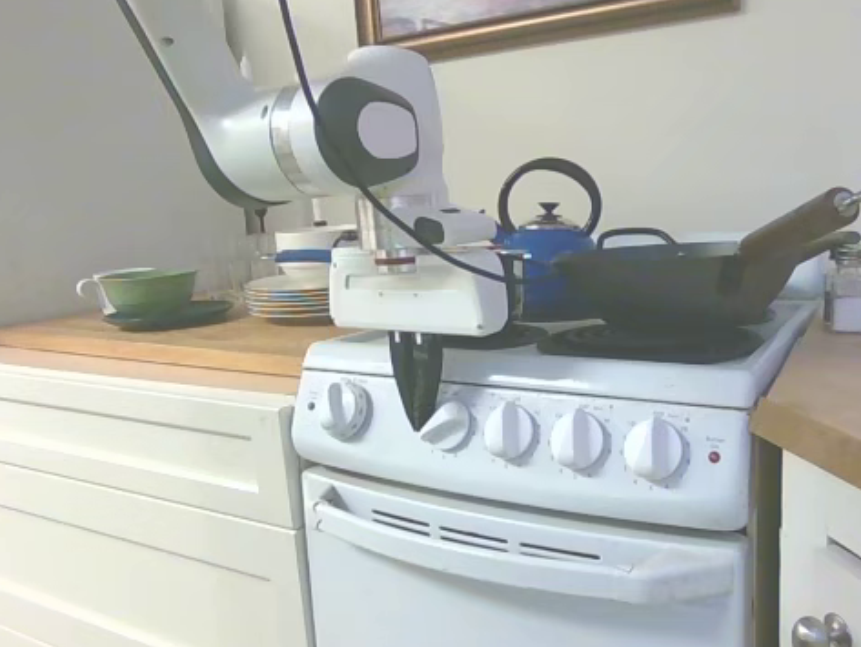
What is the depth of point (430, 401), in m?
0.69
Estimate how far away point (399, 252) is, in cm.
64.6
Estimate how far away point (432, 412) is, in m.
0.69
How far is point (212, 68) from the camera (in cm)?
57.1
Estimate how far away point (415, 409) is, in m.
0.69
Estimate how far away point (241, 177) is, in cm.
58.2
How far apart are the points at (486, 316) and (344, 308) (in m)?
0.17
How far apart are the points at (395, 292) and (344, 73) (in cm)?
20.1
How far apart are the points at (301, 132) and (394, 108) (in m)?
0.08
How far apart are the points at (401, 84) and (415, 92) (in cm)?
1.7
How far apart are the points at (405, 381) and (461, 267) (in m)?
0.15
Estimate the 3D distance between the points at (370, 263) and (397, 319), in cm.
6.0
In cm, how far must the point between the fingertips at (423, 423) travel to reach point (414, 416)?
1.5
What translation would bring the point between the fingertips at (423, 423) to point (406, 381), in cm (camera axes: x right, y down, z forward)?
-1.4, -4.2, -1.1
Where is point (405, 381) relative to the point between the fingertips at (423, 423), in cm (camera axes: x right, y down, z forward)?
-1.6, -4.2, -1.0
